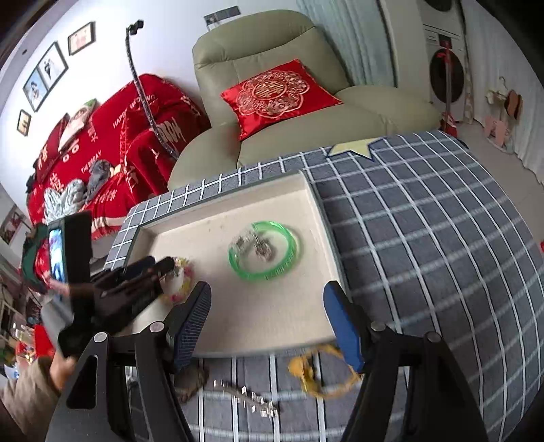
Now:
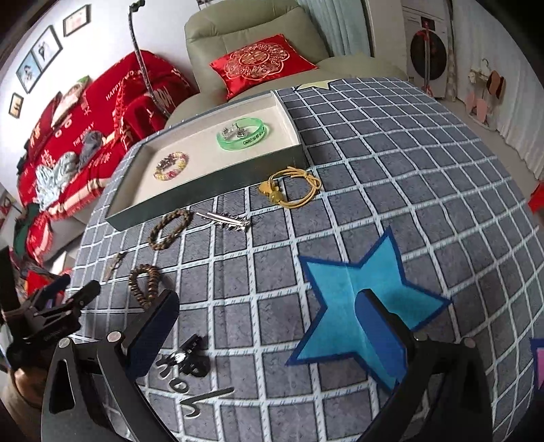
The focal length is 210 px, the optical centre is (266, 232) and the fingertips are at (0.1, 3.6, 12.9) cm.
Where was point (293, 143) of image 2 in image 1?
[333, 280]
